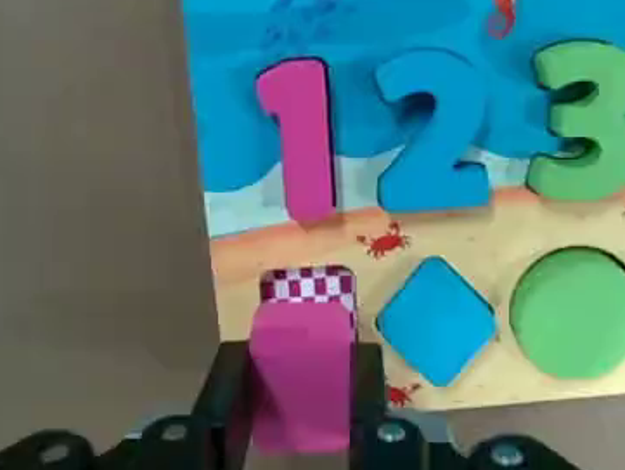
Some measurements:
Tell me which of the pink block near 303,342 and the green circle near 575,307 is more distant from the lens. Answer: the green circle
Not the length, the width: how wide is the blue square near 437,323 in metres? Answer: 0.027 m
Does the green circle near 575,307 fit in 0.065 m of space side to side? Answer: yes
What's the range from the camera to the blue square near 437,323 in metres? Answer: 0.175 m
